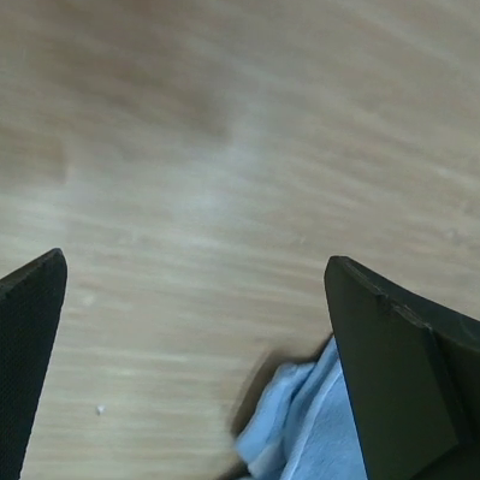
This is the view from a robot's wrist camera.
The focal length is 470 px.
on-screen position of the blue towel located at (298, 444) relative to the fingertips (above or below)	below
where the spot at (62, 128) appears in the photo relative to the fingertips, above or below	above
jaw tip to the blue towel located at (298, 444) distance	162 mm
